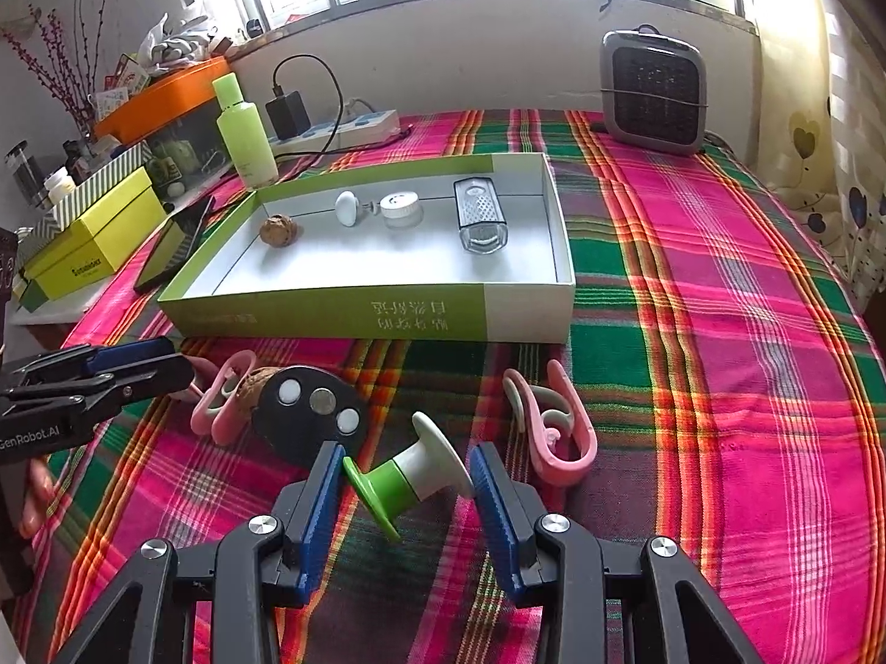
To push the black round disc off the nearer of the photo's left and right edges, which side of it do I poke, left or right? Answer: right
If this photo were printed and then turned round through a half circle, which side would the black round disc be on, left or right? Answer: right
